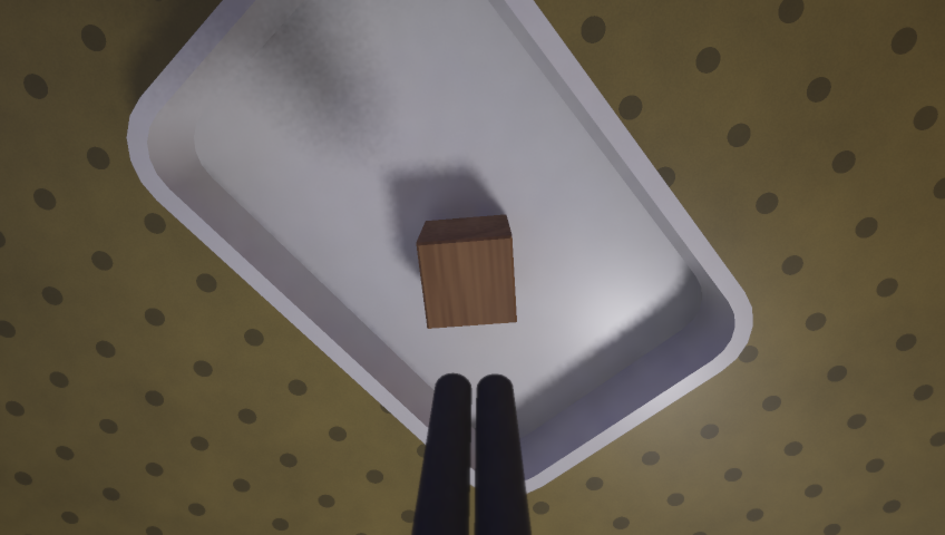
Question: Robot: what's my move to the block in my own frame, on all axes?
Answer: 0.3 centimeters left, 1.0 centimeters up and 7.0 centimeters forward

Question: What's the fingertip-to-target distance if the target is the tray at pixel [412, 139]?
Answer: about 11.9 centimeters

Question: Is point [915, 331] less than 10 centimeters from the gripper's fingertips?
Answer: no

Question: Before approaching point [241, 441], how far must I move horizontally and vertically to be lined up?
Answer: 12.0 centimeters left and 9.7 centimeters down

Question: Distance the end effector must still advance to come level with point [241, 441]?
Answer: about 10.8 centimeters

Question: How far forward along the tool axis does point [318, 407] sit relative to the gripper's fingertips?
Answer: about 10.8 centimeters

Question: left or right of the gripper, point [318, 407]?
Answer: left

